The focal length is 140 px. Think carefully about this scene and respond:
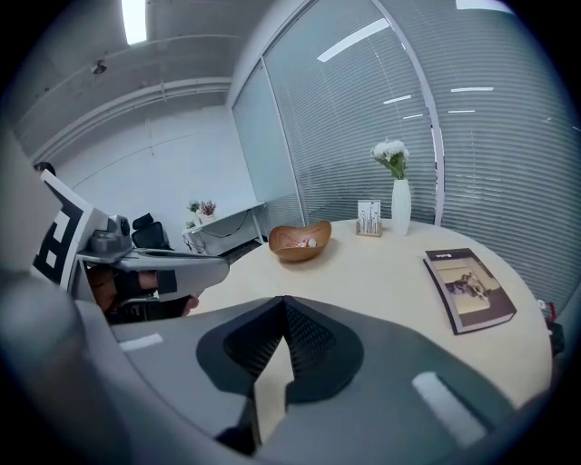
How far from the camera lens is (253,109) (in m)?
1.284

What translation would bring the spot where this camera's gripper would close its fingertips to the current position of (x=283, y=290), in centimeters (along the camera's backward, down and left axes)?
(-25.4, 11.3, 0.8)

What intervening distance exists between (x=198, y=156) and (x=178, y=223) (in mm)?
1035

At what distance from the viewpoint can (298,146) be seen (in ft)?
3.497

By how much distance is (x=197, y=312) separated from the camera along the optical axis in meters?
0.324

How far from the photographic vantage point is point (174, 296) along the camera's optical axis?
7.9 cm

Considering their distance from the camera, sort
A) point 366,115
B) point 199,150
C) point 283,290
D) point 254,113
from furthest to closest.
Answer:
point 199,150
point 254,113
point 366,115
point 283,290

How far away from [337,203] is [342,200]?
2.37 inches

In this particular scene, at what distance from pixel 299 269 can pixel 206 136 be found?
7.726 ft

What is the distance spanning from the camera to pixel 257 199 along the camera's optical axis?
2.150 meters

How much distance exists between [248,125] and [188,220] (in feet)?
5.152

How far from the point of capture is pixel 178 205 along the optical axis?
165.4cm

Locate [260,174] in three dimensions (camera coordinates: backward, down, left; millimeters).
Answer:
(-1743, -742, 377)

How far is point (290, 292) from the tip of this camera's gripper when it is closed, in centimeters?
26.6

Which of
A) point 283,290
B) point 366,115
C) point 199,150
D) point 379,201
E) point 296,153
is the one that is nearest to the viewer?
point 283,290

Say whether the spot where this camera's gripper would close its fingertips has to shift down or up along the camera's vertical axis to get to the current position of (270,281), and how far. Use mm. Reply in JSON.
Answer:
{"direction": "down", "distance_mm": 107}

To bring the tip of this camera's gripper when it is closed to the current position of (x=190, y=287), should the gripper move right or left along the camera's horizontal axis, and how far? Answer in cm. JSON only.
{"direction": "left", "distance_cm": 7.4}

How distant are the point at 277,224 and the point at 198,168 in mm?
1450

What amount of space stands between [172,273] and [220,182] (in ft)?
7.095

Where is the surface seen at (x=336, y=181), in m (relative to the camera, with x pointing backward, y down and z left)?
(-0.931, -0.355, -0.342)

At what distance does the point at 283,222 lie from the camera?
1.764 metres

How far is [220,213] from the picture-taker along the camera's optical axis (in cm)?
189.9

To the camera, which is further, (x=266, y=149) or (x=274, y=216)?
(x=274, y=216)

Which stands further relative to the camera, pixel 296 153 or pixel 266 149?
pixel 266 149

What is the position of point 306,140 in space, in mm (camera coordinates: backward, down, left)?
(-973, -716, -138)

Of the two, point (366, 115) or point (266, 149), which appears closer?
point (366, 115)

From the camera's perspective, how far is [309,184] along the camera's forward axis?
116.2 cm
